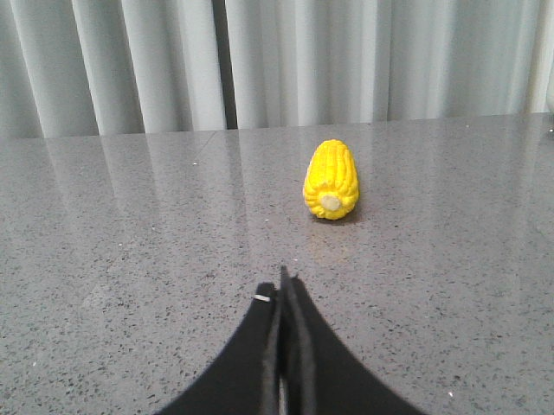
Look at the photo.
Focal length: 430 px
Prompt: Which one is less deep in the scene, the corn located at <331, 180> or the point at <486, 392>?
Response: the point at <486, 392>

Prompt: Please verify whether the lens is less than 200 cm from the point at <86, 98>.
Response: yes

Prompt: The point at <449, 40> is how far from the camera, in cm?
Response: roughly 70.6 cm

Prompt: Distance of the point at <287, 125> from the lens, in cm?
Response: roughly 78.4 cm

Prompt: Which is nearer to the camera, would you say: the point at <201, 353> or the point at <553, 187>?
Response: the point at <201, 353>

